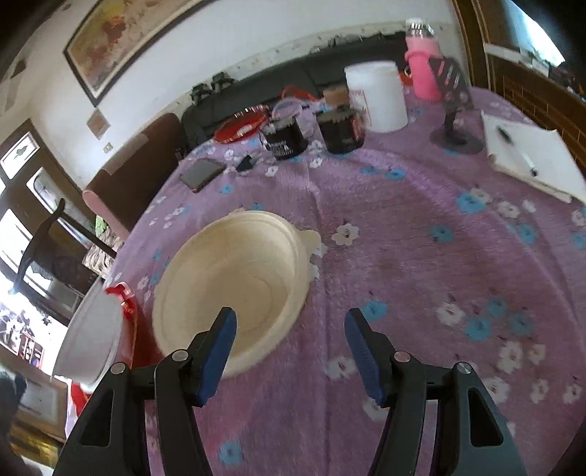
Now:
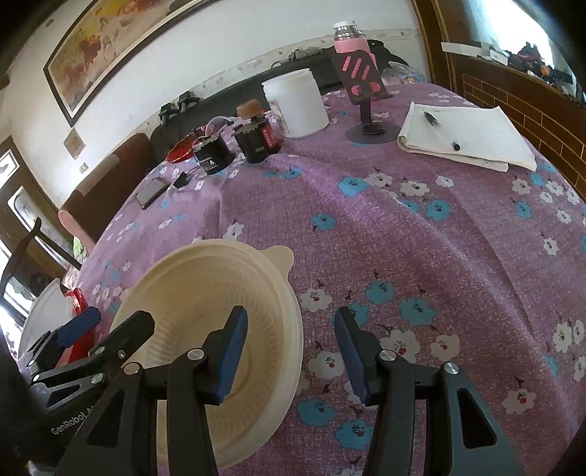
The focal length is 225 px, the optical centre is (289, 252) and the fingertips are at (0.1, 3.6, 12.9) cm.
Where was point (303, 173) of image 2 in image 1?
[408, 176]
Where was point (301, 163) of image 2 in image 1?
[405, 165]
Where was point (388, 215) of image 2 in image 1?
[504, 238]
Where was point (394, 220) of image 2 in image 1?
[509, 243]
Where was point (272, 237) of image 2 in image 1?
[396, 246]
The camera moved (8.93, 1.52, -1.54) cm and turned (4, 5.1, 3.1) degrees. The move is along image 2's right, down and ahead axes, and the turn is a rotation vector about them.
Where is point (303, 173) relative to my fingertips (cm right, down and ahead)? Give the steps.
Match in image 1: (408, 176)
Lens distortion: too large to triangulate
Depth by eye ≈ 24.2 cm
Right of the camera ≈ 1.6 cm
Down from the camera ≈ -8.9 cm
Offset = (right, down, depth) - fingertips = (1.6, -8.9, 24.2) - (0.1, 3.6, 12.9) = (1.5, -12.5, 11.3) cm
Between the fingers? no
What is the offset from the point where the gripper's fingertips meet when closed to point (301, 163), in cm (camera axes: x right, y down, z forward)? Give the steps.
Match in image 1: (405, 165)
Lens distortion: too large to triangulate
Depth by eye ≈ 24.8 cm
Right of the camera ≈ 1.5 cm
Down from the camera ≈ -10.4 cm
Offset = (right, down, depth) - fingertips = (1.5, -10.4, 24.8) - (0.1, 3.6, 12.9) = (1.4, -14.0, 11.9) cm
Between the fingers? no
